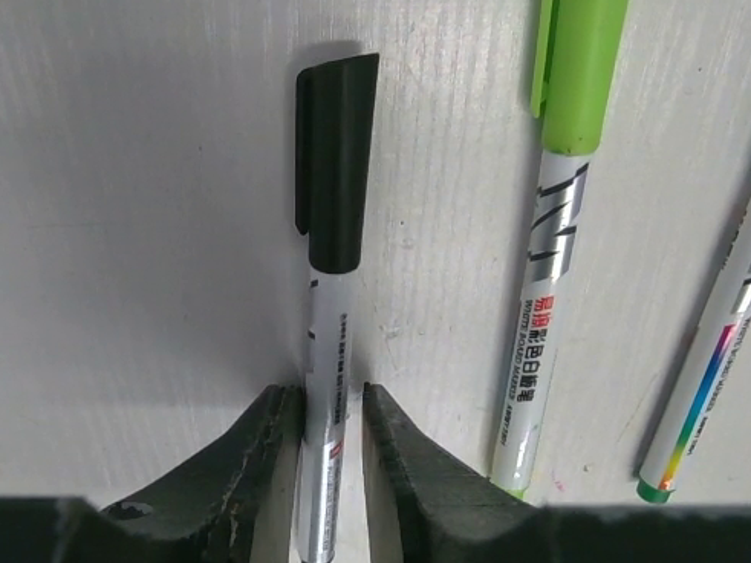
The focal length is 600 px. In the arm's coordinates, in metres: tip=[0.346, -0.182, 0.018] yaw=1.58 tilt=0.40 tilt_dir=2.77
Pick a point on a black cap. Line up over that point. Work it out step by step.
Black cap: pixel (335, 92)
Spot straight below the gripper: (328, 396)
Error right in the picture ≈ 0.001 m
Error up in the picture ≈ 0.073 m
Picture right, in the arm's axes = (cos(yaw), sin(yaw)) = (cos(1.58), sin(1.58)) = (-0.009, 1.000)
Picture up, in the arm's axes = (-sin(yaw), cos(yaw)) = (-1.000, -0.009)
Move = error right × picture right + error up × picture up = 0.001 × (-0.009, 1.000) + 0.073 × (-1.000, -0.009) = (-0.073, 0.000) m
New position = tip + move = (0.346, -0.182) + (-0.073, 0.000) = (0.273, -0.182) m
Distance to move = √((-0.073)² + 0.000²) = 0.073 m
Lined up before the move (within 0.02 m)? 0.073 ≥ 0.02, so no
